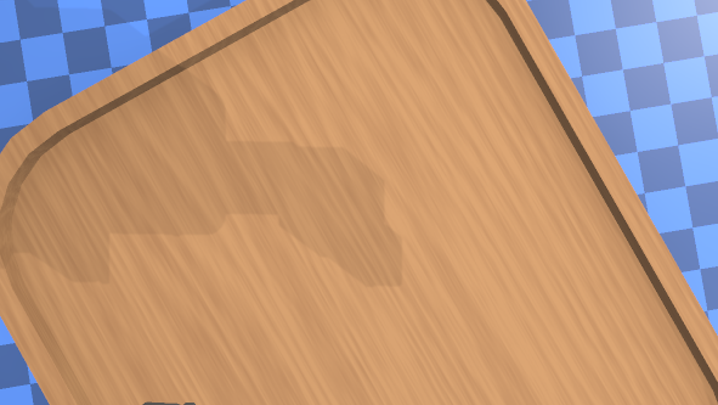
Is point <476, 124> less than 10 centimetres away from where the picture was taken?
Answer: No
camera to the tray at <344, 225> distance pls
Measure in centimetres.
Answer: Approximately 19.3 centimetres
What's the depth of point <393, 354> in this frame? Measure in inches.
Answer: Approximately 7.6 inches
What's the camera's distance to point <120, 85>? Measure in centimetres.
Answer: Approximately 18.7 centimetres
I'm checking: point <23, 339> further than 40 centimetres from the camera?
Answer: No
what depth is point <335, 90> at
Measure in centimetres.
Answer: Approximately 19.4 centimetres
